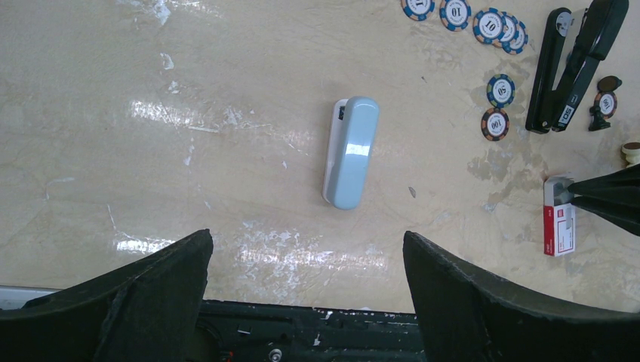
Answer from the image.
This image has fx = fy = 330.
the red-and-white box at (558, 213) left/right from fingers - 0.308 m right
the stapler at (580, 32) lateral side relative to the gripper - right
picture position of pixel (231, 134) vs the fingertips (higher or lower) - higher
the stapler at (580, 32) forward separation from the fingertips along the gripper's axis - 0.282 m
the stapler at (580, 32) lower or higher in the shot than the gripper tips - higher
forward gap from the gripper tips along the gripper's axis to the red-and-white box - 0.164 m
